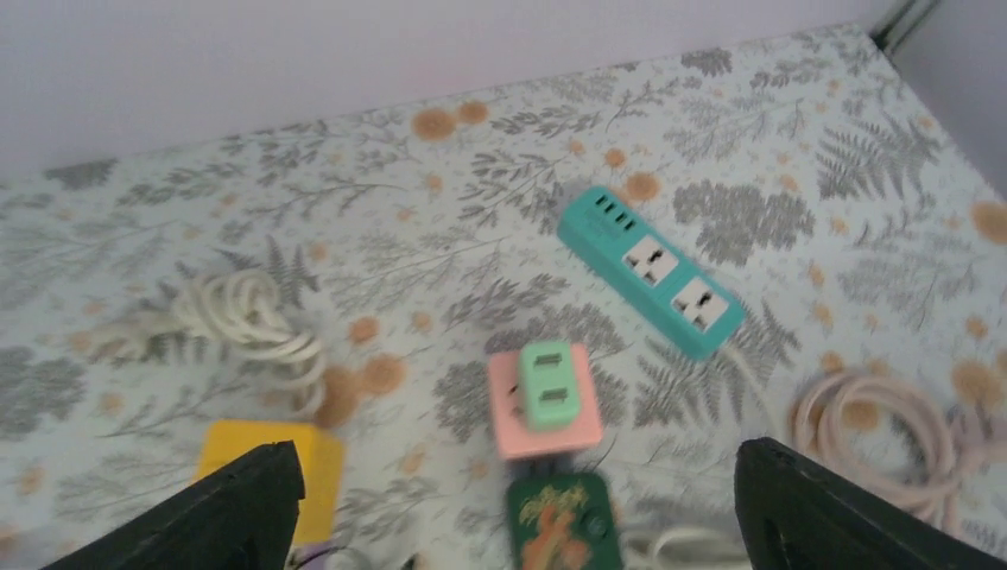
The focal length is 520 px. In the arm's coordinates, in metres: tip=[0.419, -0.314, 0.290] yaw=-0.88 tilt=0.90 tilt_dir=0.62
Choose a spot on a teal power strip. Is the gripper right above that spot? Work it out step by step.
Teal power strip: at (683, 302)
Spot straight below the gripper: (479, 517)
Offset right in the picture: about 0.149 m
Offset up in the picture: about 0.148 m
Picture right, in the arm's axes = (cos(yaw), sin(yaw)) = (cos(-0.88), sin(-0.88)) = (0.637, -0.771)
Picture up, in the arm's axes = (-sin(yaw), cos(yaw)) = (0.771, 0.637)
Move = offset right * picture right + offset up * picture up = 0.149 * (0.637, -0.771) + 0.148 * (0.771, 0.637) = (0.209, -0.021) m
New position = tip + move = (0.419, -0.314) + (0.209, -0.021) = (0.628, -0.335) m
Distance to move = sqrt(0.209^2 + (-0.021)^2) = 0.210 m
Lined up (within 0.02 m)? 0.210 >= 0.02, so no
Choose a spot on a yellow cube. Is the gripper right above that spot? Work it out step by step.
Yellow cube: at (235, 436)
Spot straight below the gripper: (479, 517)
Offset right in the picture: about -0.133 m
Offset up in the picture: about 0.036 m
Picture right, in the arm's axes = (cos(yaw), sin(yaw)) = (cos(-0.88), sin(-0.88)) = (0.637, -0.771)
Picture up, in the arm's axes = (-sin(yaw), cos(yaw)) = (0.771, 0.637)
Move = offset right * picture right + offset up * picture up = -0.133 * (0.637, -0.771) + 0.036 * (0.771, 0.637) = (-0.057, 0.125) m
New position = tip + move = (0.419, -0.314) + (-0.057, 0.125) = (0.362, -0.189) m
Distance to move = sqrt((-0.057)^2 + 0.125^2) = 0.137 m
Lined up (within 0.02 m)? 0.137 >= 0.02, so no
